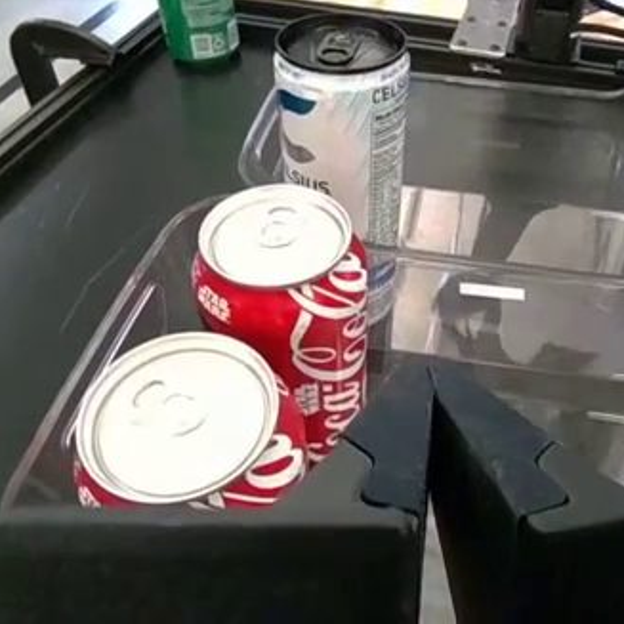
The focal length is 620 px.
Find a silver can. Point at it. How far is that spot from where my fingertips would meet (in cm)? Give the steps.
Where the fingertips would meet: at (427, 394), depth: about 11.0 cm
Silver can: at (340, 50), depth: about 25.0 cm
Ahead = object depth - fingertip depth = 25.0 - 11.0 = 14.0 cm
Right of the fingertips: about -2.2 cm
Down from the fingertips: about -11.5 cm
Total distance = sqrt(ahead^2 + right^2 + down^2) = sqrt(14.0^2 + (-2.2)^2 + (-11.5)^2) = 18.3 cm
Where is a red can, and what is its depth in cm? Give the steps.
Location: (187, 416)
Opposite edges: (76, 416), (301, 423)
Size in pixels = sqrt((301 - 76)^2 + (423 - 416)^2) = 225 px
Actual size: about 6.0 cm
Depth = focal length * actual size / size in pixels = 620 * 6.0 / 225 = 16.5 cm
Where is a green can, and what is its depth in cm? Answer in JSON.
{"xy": [201, 10], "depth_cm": 52.8}
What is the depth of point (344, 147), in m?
0.253
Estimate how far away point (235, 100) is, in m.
0.525
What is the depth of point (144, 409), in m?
0.167
